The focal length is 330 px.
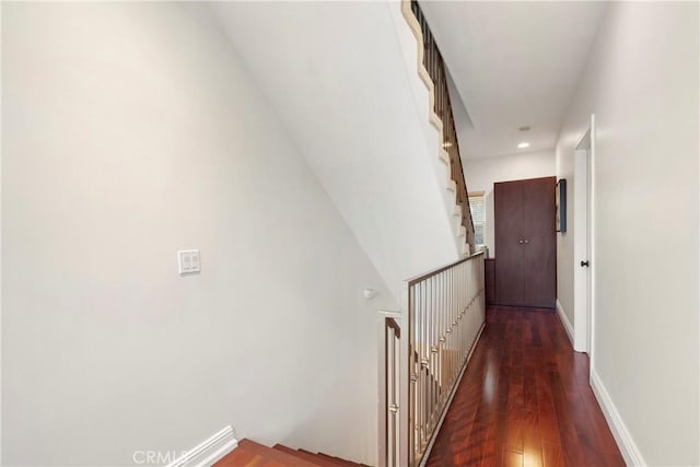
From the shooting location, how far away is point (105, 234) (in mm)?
1468

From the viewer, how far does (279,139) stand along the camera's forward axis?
2.49m

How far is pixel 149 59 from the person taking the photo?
164cm

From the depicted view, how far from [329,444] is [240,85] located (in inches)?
120

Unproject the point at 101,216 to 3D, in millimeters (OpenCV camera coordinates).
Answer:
(-1105, -78, 1456)

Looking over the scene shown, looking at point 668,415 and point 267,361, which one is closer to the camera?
point 668,415

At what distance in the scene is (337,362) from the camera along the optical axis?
310 cm

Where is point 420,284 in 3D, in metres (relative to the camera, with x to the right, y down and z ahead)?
(0.37, 0.27, 1.71)

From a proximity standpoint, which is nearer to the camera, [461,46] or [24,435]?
[24,435]

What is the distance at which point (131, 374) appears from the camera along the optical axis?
154 cm

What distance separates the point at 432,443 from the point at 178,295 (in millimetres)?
1614

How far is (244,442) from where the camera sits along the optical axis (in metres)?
2.06

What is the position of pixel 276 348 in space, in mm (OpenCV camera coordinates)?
(-542, 843, 2406)

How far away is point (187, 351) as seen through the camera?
5.90 ft

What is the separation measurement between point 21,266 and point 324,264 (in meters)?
2.01

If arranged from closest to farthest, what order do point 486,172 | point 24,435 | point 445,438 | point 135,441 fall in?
point 24,435, point 135,441, point 445,438, point 486,172

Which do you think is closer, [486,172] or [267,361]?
[267,361]

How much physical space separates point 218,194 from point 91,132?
681mm

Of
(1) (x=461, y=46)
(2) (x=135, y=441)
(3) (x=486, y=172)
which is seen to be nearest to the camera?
(2) (x=135, y=441)

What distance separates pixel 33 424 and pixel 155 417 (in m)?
0.49

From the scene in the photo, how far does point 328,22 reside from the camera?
73.9 inches

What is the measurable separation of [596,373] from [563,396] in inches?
12.0

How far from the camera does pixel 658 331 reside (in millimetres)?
1357
